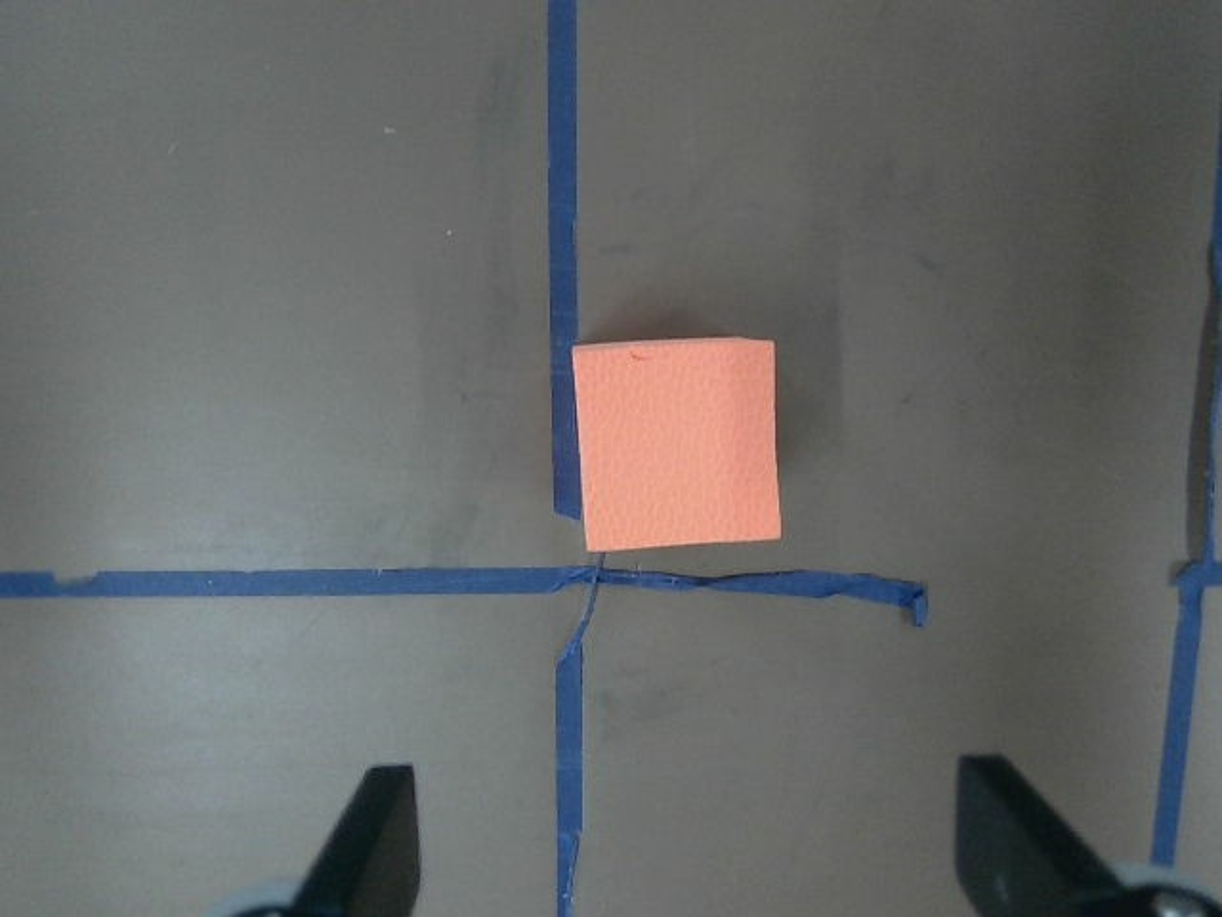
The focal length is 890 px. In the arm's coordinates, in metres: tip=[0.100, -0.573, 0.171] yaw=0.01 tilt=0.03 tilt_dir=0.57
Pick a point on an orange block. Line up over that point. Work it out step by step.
Orange block: at (676, 415)
Going straight down, the gripper lands at: (638, 568)
Gap right in the image ~ 0.010 m
Gap up in the image ~ 0.060 m
Image right, in the arm's axes = (cos(yaw), sin(yaw)) = (cos(0.01), sin(0.01)) = (1.000, 0.010)
Image up, in the arm's axes = (-sin(yaw), cos(yaw)) = (-0.010, 1.000)
Move = gap right * image right + gap up * image up = 0.010 * (1.000, 0.010) + 0.060 * (-0.010, 1.000) = (0.009, 0.060) m
Goal = tip + move = (0.100, -0.573) + (0.009, 0.060) = (0.109, -0.513) m
Length of the move = sqrt(0.009**2 + 0.060**2) = 0.061 m
Lined up already (within 0.02 m)? 0.061 >= 0.02, so no
